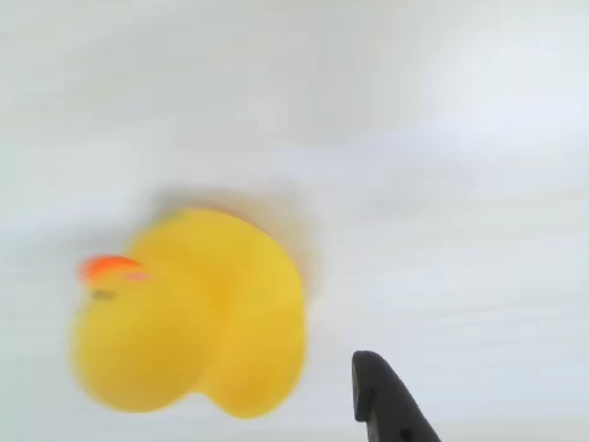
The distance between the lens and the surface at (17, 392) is 169 mm.
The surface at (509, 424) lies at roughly 143 mm from the camera.
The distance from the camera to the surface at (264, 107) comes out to 142 mm.
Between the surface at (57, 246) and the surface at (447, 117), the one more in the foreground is the surface at (447, 117).
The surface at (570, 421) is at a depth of 140 mm.
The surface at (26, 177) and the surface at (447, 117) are 152 mm apart.
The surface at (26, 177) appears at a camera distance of 157 mm.
